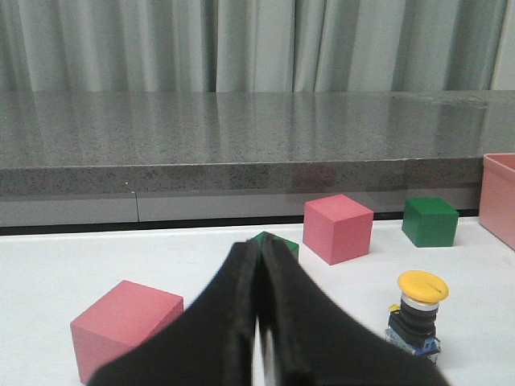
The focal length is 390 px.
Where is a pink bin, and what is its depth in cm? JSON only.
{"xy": [497, 190], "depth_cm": 51.9}
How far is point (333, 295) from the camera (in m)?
0.423
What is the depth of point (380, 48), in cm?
115.1
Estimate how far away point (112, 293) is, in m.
0.327
